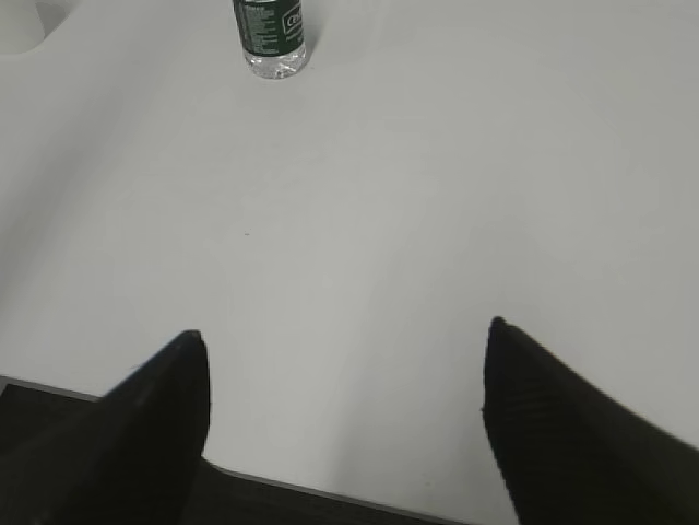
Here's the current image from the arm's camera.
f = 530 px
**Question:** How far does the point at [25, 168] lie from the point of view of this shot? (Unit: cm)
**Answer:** 47.4 cm.

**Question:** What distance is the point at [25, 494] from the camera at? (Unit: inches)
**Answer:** 2.5 in.

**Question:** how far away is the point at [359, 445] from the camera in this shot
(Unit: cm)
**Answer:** 33.2 cm.

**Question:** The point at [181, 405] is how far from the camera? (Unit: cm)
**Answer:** 10.0 cm.

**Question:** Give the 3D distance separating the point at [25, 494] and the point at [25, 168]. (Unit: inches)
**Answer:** 19.3 in.

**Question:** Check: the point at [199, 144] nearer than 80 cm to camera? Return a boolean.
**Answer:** True

